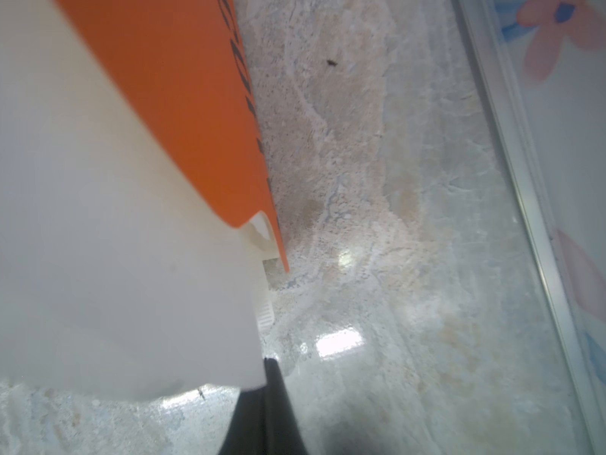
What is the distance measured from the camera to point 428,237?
14.3 cm

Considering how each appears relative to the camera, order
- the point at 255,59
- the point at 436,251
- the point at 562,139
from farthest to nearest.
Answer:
1. the point at 562,139
2. the point at 436,251
3. the point at 255,59

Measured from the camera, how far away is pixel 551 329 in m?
0.154

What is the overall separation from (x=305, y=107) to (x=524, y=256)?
12.9cm

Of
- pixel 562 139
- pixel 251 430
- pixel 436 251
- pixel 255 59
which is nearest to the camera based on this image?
pixel 251 430

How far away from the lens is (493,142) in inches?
5.39

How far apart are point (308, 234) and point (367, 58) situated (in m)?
0.084

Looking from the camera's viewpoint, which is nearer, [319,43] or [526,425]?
[319,43]

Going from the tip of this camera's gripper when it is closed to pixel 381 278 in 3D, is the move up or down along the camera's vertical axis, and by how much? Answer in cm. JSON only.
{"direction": "up", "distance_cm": 2.4}

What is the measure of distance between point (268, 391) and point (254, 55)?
0.442 ft

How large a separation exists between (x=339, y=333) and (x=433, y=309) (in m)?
0.051

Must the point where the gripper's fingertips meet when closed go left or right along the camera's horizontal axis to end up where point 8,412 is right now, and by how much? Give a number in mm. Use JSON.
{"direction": "left", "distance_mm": 195}

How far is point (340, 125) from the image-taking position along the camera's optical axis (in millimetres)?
131

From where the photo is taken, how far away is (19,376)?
14.8 centimetres

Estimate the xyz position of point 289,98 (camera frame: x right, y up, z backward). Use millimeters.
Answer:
(-8, 60, -128)

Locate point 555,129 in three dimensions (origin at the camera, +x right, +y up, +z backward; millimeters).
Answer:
(139, 52, -169)

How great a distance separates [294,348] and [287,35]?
0.155m

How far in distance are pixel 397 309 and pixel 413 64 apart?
0.115 metres

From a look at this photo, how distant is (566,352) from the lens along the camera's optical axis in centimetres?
15.8

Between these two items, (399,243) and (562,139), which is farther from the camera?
(562,139)

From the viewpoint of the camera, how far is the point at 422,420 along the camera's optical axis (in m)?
0.160

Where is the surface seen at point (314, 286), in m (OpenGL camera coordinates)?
(0.005, -0.031, -0.144)

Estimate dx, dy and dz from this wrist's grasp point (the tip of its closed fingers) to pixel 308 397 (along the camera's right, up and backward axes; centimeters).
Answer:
(1.8, -4.5, -6.3)

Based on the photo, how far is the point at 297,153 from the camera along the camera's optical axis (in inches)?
5.21

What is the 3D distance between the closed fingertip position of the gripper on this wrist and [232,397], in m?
0.082

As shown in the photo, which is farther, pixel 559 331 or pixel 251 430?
pixel 559 331

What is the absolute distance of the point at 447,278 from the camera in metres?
0.147
